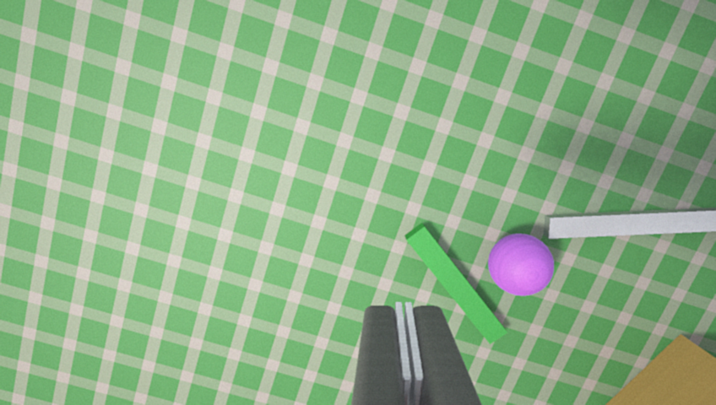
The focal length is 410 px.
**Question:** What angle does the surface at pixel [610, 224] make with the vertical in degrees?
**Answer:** Approximately 90 degrees

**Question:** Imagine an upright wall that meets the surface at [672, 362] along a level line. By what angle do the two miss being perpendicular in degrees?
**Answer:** Approximately 90 degrees

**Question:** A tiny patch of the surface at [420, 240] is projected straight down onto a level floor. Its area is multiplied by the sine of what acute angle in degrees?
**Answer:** Approximately 90 degrees

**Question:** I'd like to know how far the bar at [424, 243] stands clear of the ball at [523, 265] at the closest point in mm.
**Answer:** Approximately 17 millimeters

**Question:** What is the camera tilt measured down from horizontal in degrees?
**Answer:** Approximately 77 degrees

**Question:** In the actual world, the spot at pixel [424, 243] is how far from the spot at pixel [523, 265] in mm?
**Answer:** Approximately 67 millimeters

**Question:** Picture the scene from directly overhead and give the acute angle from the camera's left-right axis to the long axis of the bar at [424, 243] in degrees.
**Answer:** Approximately 52 degrees

